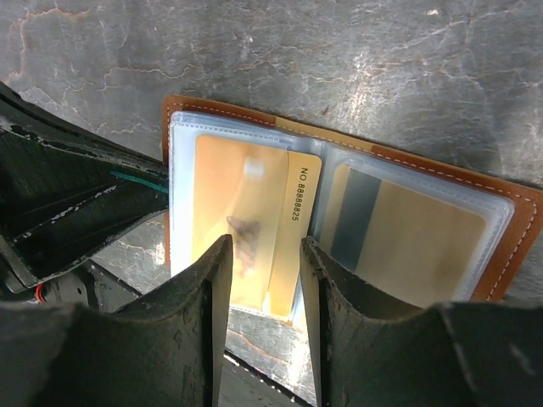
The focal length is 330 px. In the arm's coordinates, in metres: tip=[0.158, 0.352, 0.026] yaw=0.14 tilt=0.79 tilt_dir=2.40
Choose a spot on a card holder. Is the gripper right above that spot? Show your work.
Card holder: at (496, 208)
Going straight down, the gripper lands at: (269, 241)
Gap right in the image ≈ 0.083 m
Gap up in the image ≈ 0.028 m
Image right, in the arm's axes = (cos(yaw), sin(yaw)) = (cos(0.14), sin(0.14)) = (0.990, 0.140)
Image up, in the arm's axes = (-sin(yaw), cos(yaw)) = (-0.140, 0.990)
Move = gap right × image right + gap up × image up = 0.083 × (0.990, 0.140) + 0.028 × (-0.140, 0.990) = (0.078, 0.039) m
New position = tip + move = (0.158, 0.352) + (0.078, 0.039) = (0.236, 0.391) m
Length of the move = √(0.078² + 0.039²) = 0.087 m
Lined up (within 0.02 m)? 0.087 ≥ 0.02, so no
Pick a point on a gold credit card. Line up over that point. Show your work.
Gold credit card: at (255, 191)
Going straight down, the gripper lands at: (269, 241)
Gap right in the image ≈ -0.005 m
Gap up in the image ≈ 0.024 m
Image right, in the arm's axes = (cos(yaw), sin(yaw)) = (cos(0.14), sin(0.14)) = (0.990, 0.140)
Image up, in the arm's axes = (-sin(yaw), cos(yaw)) = (-0.140, 0.990)
Move = gap right × image right + gap up × image up = -0.005 × (0.990, 0.140) + 0.024 × (-0.140, 0.990) = (-0.008, 0.023) m
New position = tip + move = (0.158, 0.352) + (-0.008, 0.023) = (0.150, 0.375) m
Length of the move = √((-0.008)² + 0.023²) = 0.024 m
Lined up before moving (within 0.02 m)? 0.024 ≥ 0.02, so no
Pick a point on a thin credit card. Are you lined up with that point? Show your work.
Thin credit card: at (410, 242)
Going straight down, the gripper lands at: (269, 241)
Gap right in the image ≈ 0.058 m
Gap up in the image ≈ 0.011 m
Image right, in the arm's axes = (cos(yaw), sin(yaw)) = (cos(0.14), sin(0.14)) = (0.990, 0.140)
Image up, in the arm's axes = (-sin(yaw), cos(yaw)) = (-0.140, 0.990)
Move = gap right × image right + gap up × image up = 0.058 × (0.990, 0.140) + 0.011 × (-0.140, 0.990) = (0.056, 0.019) m
New position = tip + move = (0.158, 0.352) + (0.056, 0.019) = (0.214, 0.371) m
Length of the move = √(0.056² + 0.019²) = 0.059 m
Lined up (within 0.02 m)? 0.059 ≥ 0.02, so no
